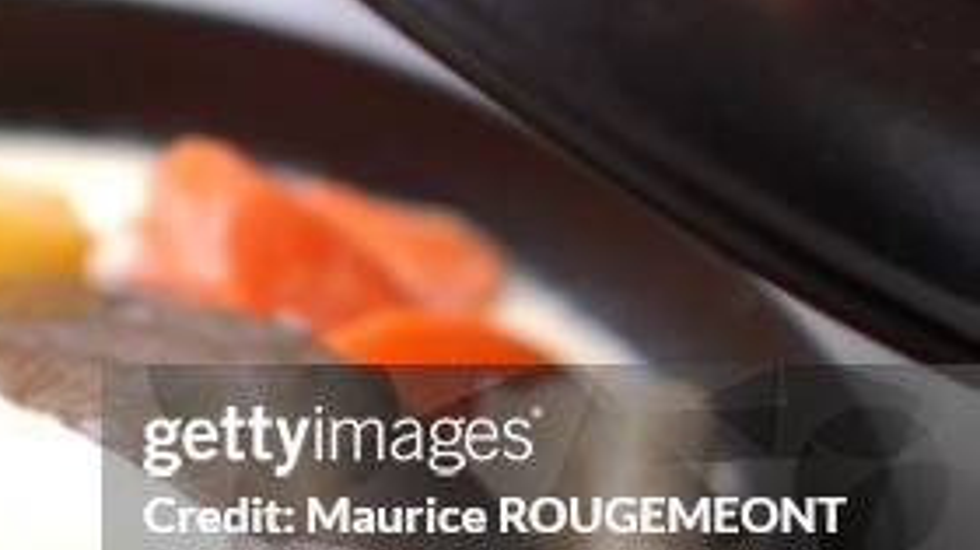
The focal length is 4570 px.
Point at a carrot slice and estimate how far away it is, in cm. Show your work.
Position in the image: (250, 243)
Opposite edges: (148, 194), (393, 303)
Apparent size = √((393 − 148)² + (303 − 194)²) = 268 px
Real size ≈ 4.6 cm
Distance from the camera = focal length × real size / apparent size = 4570 × 4.6 / 268 = 78.4 cm
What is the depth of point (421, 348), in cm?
75.9
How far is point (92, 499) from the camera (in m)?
0.68
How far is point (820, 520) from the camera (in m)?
0.72
